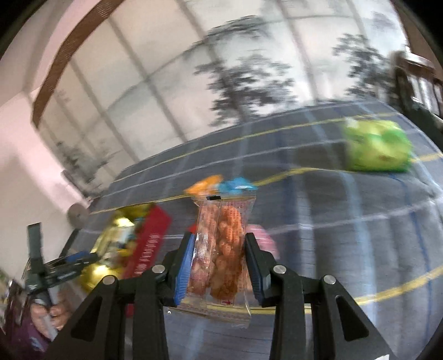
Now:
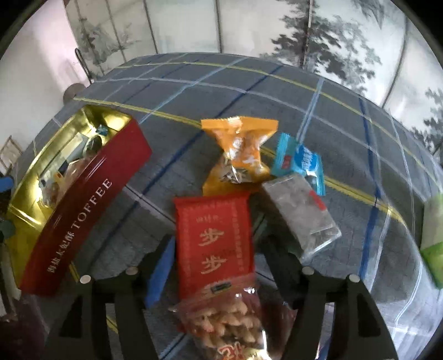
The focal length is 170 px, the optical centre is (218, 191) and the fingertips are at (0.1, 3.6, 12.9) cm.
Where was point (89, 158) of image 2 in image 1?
[138, 234]
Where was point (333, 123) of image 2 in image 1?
[256, 152]
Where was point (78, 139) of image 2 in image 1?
[124, 229]
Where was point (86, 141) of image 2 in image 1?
[130, 228]
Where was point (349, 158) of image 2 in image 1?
[267, 165]
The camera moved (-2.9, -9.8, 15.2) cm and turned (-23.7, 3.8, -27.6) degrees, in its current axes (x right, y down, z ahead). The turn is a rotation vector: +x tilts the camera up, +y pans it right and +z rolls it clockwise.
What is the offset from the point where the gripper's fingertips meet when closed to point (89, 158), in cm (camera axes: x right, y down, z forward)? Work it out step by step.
Match in image 1: (138, 234)
Lens distortion: too large to triangulate
Depth by eye ≈ 16.7 cm
Right of the camera ≈ -16.2 cm
Down from the camera ≈ -4.1 cm
From the fingertips = (right, down, depth) - fingertips = (-16.2, -4.1, 16.7) - (0.1, 3.6, 12.9) = (-16.3, -7.7, 3.8) cm
Between the fingers? no
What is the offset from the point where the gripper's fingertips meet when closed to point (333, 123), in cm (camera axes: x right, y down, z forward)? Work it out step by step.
Match in image 1: (256, 152)
Lens distortion: too large to triangulate
Depth by eye ≈ 19.3 cm
Right of the camera ≈ 16.9 cm
Down from the camera ≈ -9.9 cm
From the fingertips = (right, down, depth) - fingertips = (16.9, -9.9, 19.3) - (0.1, 3.6, 12.9) = (16.8, -13.5, 6.4) cm
Between the fingers? no
